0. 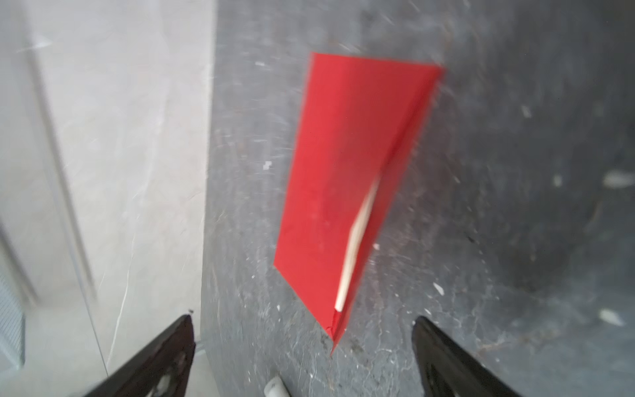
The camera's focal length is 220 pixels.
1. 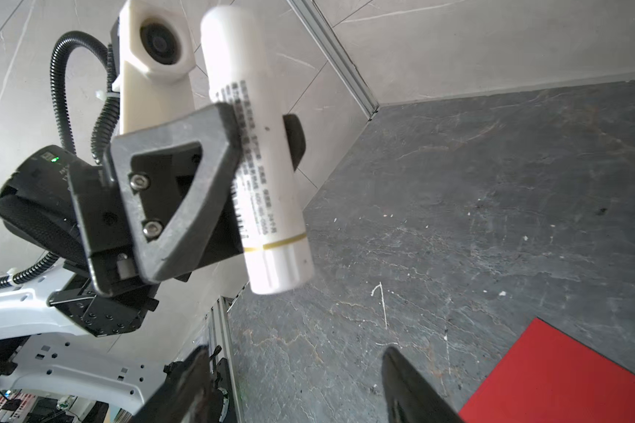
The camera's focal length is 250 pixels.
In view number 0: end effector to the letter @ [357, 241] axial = 0.081 m
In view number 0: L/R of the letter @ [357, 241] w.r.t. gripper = Right
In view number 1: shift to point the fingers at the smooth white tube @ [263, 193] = Left by 0.009 m, up by 0.057 m
